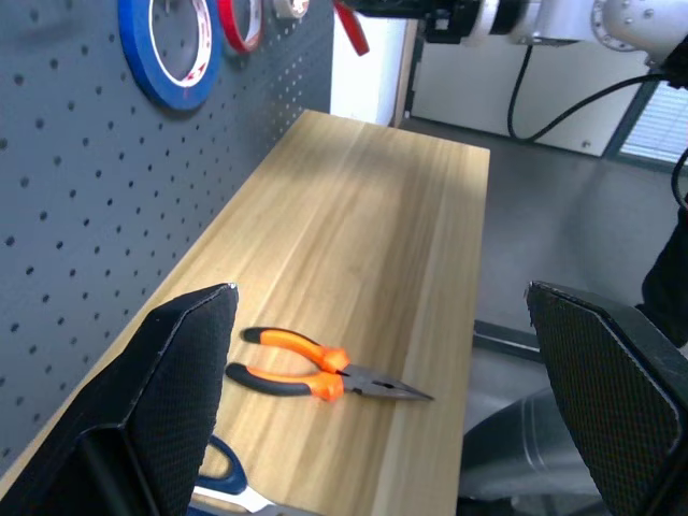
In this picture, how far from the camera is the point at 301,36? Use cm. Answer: Looks like 56.8 centimeters.
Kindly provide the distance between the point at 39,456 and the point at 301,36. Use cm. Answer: My estimate is 61.0 centimeters.
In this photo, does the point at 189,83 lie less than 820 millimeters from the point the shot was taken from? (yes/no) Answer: yes
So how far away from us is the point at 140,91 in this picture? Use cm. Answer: Maybe 29.6 centimeters.
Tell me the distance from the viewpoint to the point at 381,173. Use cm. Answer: It's roughly 53.3 centimeters from the lens.
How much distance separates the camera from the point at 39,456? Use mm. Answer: The depth is 56 millimeters.
